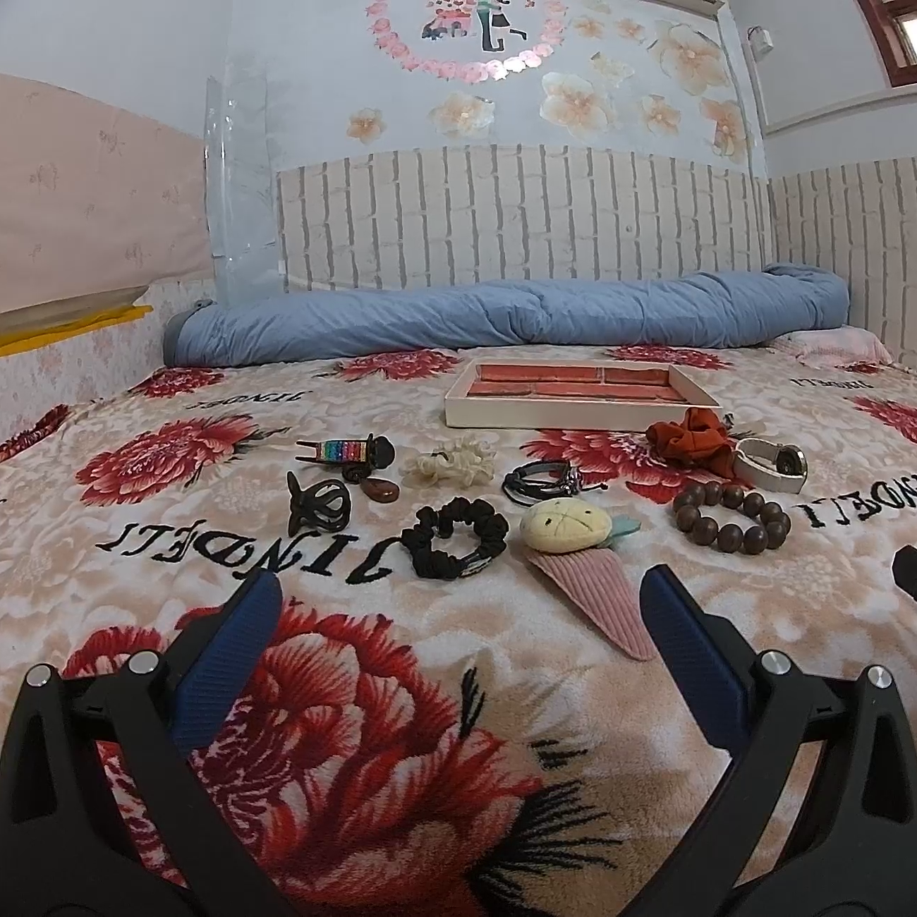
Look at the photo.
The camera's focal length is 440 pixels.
Scanning the image from right to left, is the orange scrunchie at column 699, row 441 passed before the black scrunchie at column 432, row 565? -> yes
Working left-to-right across the frame, which of the orange scrunchie at column 699, row 441 and the black scrunchie at column 432, row 565 gets handled last, the orange scrunchie at column 699, row 441 or the black scrunchie at column 432, row 565? -> the orange scrunchie
